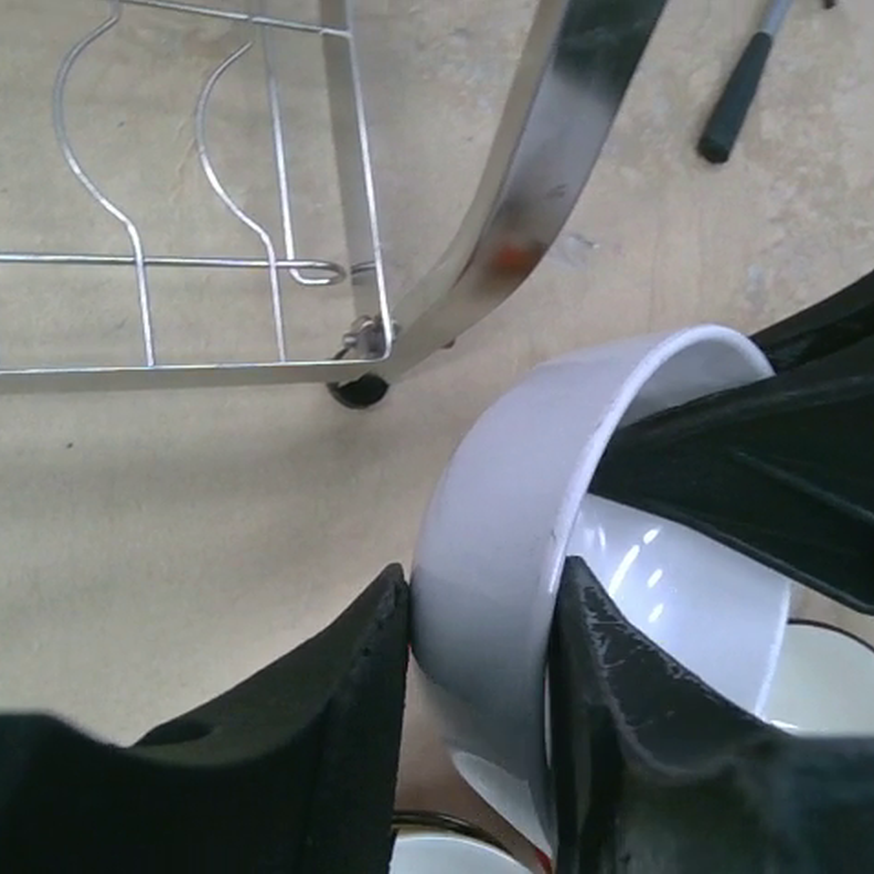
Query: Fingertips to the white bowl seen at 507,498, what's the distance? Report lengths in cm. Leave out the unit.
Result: 2.2
